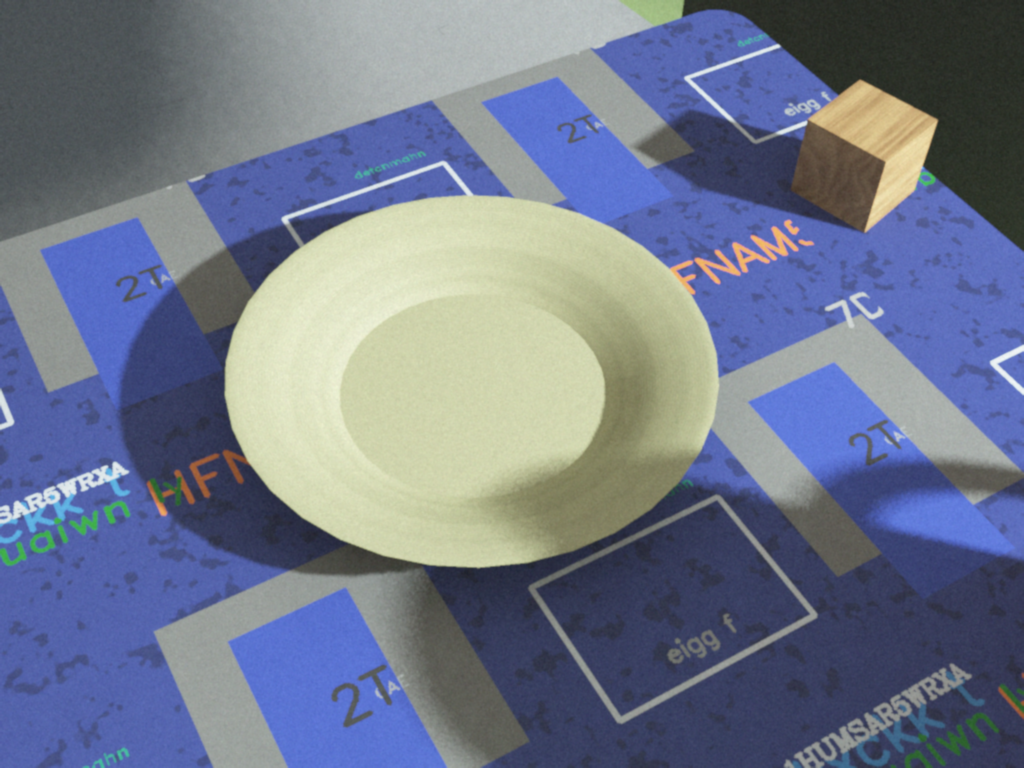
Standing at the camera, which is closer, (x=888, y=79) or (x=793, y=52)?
(x=888, y=79)

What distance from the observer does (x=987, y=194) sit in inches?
33.43

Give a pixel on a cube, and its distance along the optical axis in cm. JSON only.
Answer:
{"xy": [862, 155], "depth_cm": 41.7}

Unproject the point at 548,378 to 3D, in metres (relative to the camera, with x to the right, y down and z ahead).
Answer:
(0.011, -0.002, 0.384)

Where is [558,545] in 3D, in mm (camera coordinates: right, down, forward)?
(12, 41, 329)

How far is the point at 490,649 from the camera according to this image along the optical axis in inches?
12.96

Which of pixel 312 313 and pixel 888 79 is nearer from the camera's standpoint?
pixel 312 313

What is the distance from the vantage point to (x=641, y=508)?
13.26 inches

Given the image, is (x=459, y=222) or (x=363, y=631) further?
(x=459, y=222)

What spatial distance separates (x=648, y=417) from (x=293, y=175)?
164mm

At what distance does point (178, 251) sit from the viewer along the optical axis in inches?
16.63

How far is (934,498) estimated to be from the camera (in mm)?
363

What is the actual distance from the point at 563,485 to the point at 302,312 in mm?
98

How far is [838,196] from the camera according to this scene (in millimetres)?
434

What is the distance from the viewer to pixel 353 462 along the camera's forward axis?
359mm

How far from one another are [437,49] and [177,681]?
276mm

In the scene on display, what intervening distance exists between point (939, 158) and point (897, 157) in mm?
487

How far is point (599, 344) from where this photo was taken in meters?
0.391
